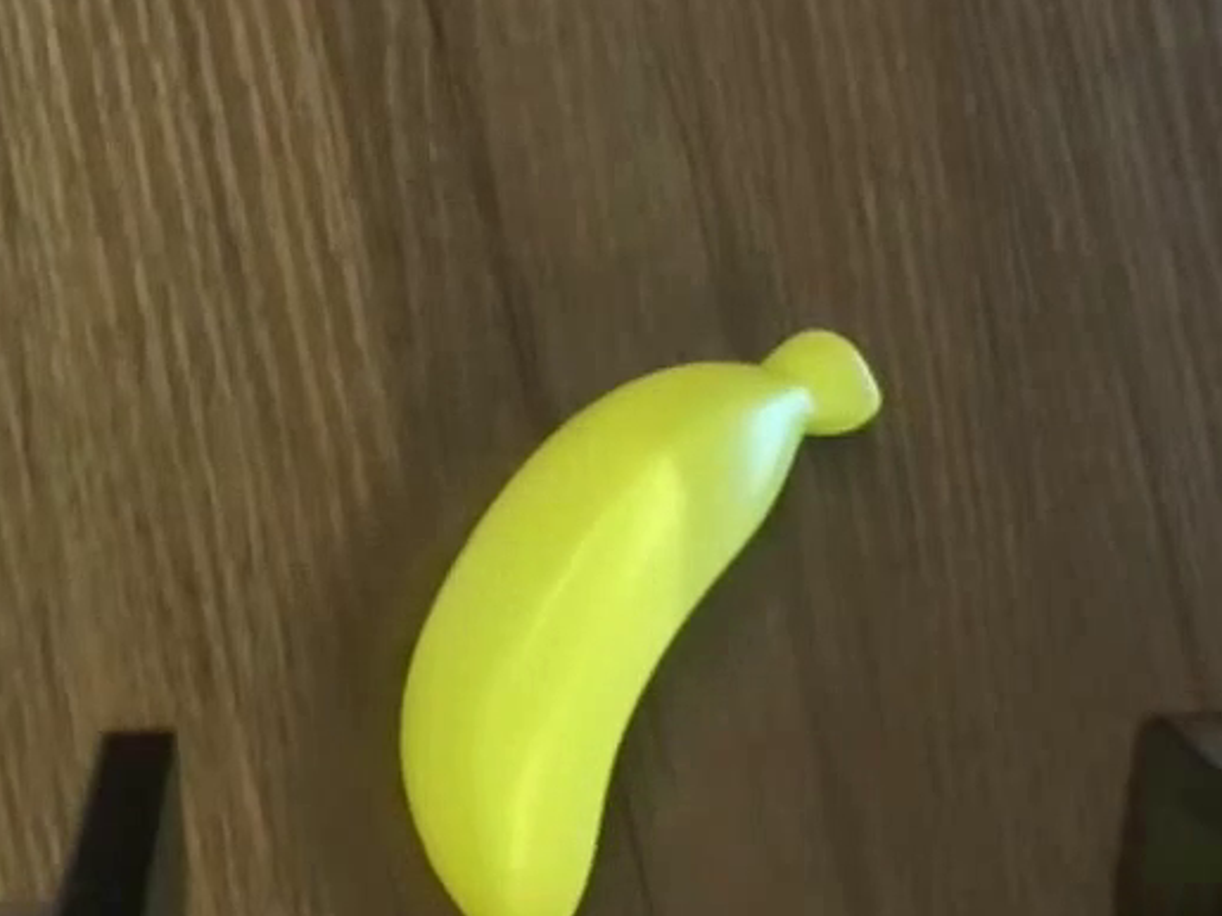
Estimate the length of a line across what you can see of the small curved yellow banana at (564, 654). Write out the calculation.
Actual size: about 9.2 cm
Opposite edges: (432, 874), (739, 364)
Size in pixels = sqrt((739 - 432)^2 + (874 - 364)^2) = 595 px
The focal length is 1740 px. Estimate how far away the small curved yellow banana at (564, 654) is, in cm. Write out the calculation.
Distance from the camera = focal length * actual size / size in pixels = 1740 * 9.2 / 595 = 26.9 cm
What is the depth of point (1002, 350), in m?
0.304
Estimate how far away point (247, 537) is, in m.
0.264
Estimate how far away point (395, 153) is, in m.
0.272
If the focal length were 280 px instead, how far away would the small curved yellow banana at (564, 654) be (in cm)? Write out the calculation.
Distance from the camera = focal length * actual size / size in pixels = 280 * 9.2 / 595 = 4.3 cm
